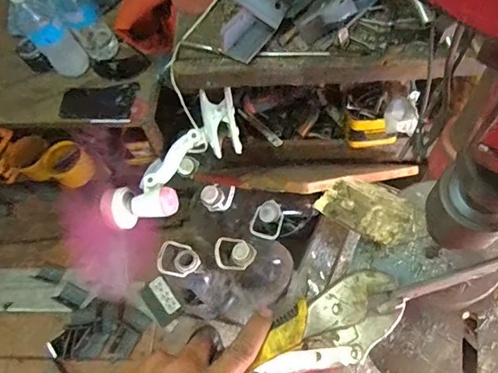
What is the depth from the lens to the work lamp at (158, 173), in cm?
83.7
